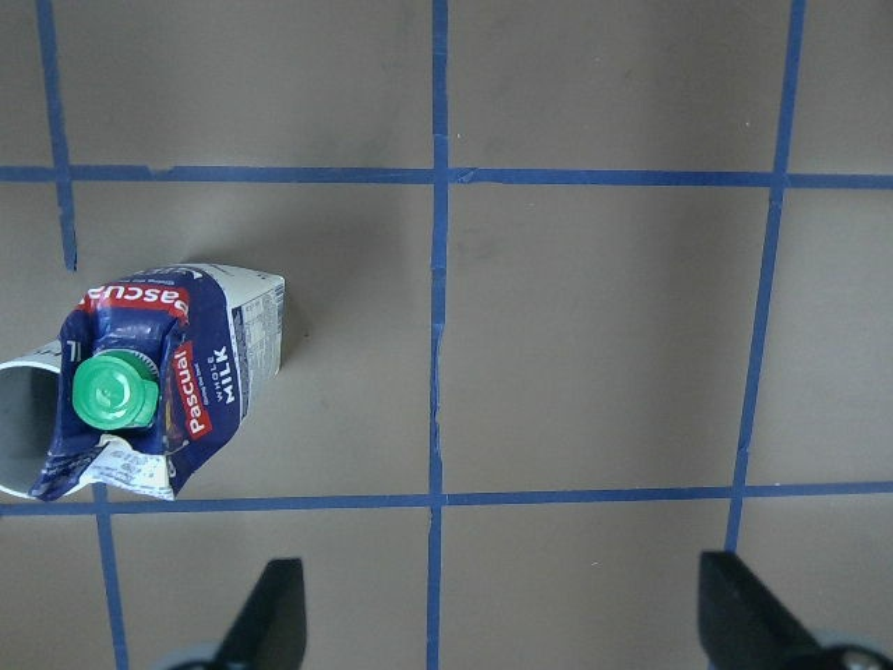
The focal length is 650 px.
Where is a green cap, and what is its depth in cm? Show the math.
Location: (116, 387)
Edge pixels: (73, 390), (158, 390)
Apparent span = 158 - 73 = 85 px
Real span ≈ 3.4 cm
Depth = focal length * real span / apparent span = 650 * 3.4 / 85 = 26.0 cm
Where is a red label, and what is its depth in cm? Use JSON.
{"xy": [200, 426], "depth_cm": 30.6}
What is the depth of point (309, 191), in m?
0.434
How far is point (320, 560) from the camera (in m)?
0.499
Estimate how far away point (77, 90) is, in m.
0.408
